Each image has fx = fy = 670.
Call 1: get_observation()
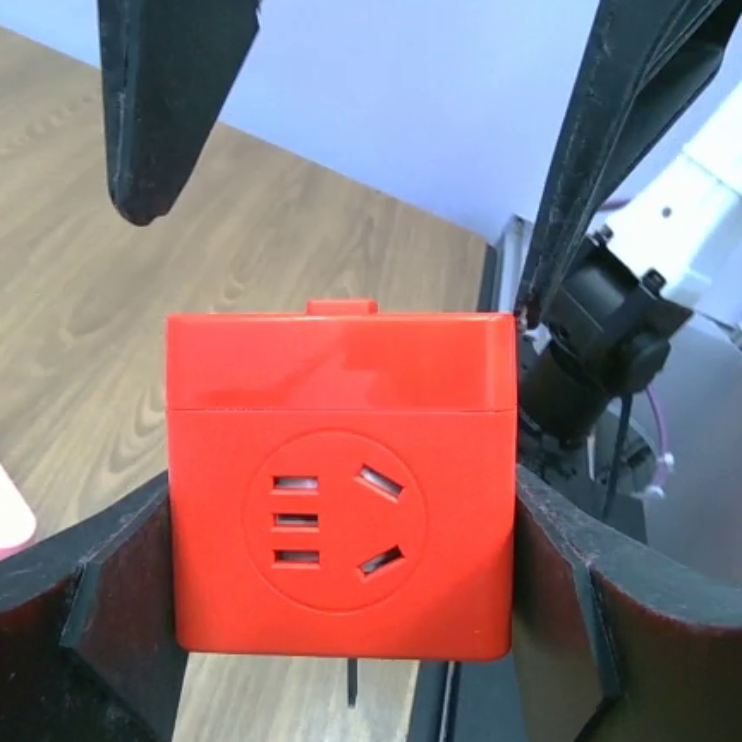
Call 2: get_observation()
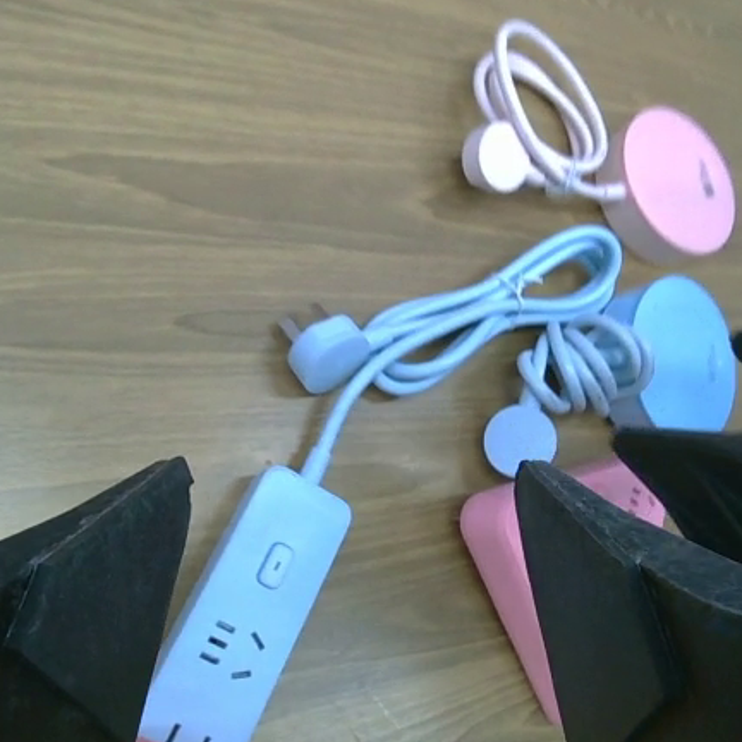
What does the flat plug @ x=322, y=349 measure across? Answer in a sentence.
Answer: Edge to edge, the flat plug @ x=322, y=349 spans 3.6 centimetres.
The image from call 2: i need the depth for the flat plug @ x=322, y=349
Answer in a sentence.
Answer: The flat plug @ x=322, y=349 is at a depth of 29.6 centimetres.
